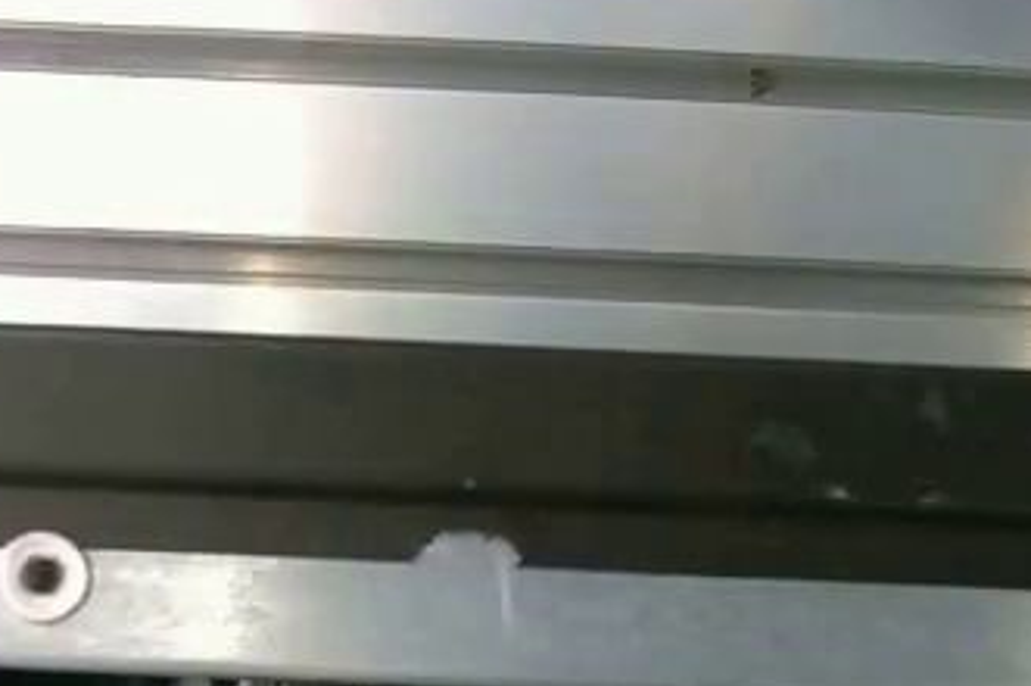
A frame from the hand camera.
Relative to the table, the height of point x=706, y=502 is 17.5 cm.
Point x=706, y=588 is 17.5 cm above the table.
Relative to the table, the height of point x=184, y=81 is 0.0 cm.
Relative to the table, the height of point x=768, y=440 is 17.6 cm.
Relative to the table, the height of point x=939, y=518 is 17.5 cm.
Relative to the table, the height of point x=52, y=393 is 17.6 cm.
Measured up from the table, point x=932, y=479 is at 17.6 cm.
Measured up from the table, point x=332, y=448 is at 17.6 cm.
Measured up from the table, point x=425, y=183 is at 0.0 cm.
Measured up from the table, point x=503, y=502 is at 17.5 cm.
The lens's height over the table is 24.2 cm.
